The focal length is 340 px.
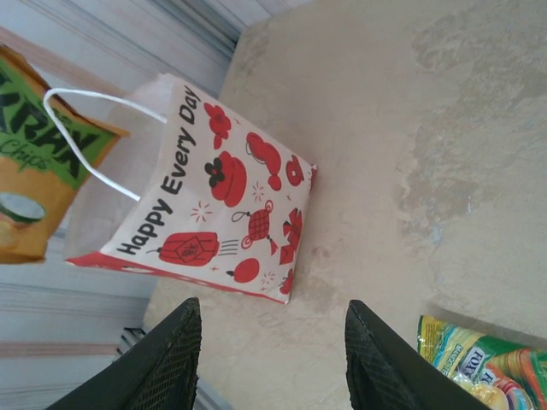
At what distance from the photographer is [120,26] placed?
67.2cm

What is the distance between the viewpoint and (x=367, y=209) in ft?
1.40

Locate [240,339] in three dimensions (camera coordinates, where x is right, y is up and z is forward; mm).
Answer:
(-47, -207, 509)

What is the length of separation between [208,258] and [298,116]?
31.4 centimetres

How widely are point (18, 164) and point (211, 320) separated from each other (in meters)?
0.38

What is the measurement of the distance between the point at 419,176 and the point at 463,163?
48mm

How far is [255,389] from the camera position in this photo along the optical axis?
462mm

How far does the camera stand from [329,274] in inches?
17.16

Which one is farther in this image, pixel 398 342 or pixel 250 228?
pixel 250 228

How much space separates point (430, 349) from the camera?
1.029ft

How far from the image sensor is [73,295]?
684 millimetres

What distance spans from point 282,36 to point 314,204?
0.38 metres

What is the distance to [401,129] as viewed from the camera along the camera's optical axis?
1.397ft

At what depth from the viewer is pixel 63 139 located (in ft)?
1.04

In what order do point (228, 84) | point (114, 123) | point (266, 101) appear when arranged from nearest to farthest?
point (114, 123) < point (266, 101) < point (228, 84)

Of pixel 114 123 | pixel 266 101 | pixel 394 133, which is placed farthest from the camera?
pixel 266 101

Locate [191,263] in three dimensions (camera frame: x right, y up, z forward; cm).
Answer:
(-8.3, -6.3, 34.9)

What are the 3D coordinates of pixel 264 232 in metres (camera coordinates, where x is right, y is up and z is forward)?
(-0.008, -0.035, 0.395)

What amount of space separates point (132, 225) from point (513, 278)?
34.4 cm

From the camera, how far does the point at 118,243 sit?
0.975 feet

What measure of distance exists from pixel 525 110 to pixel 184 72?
2.196 ft

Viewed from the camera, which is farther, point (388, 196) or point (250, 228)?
point (388, 196)
